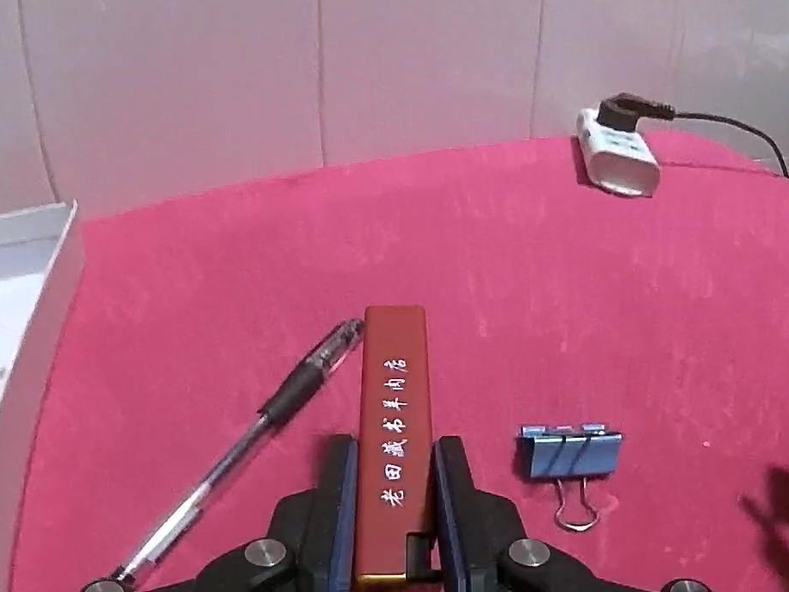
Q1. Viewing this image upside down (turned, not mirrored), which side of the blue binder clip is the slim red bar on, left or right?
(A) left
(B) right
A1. B

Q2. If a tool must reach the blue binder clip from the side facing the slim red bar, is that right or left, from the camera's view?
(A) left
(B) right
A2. A

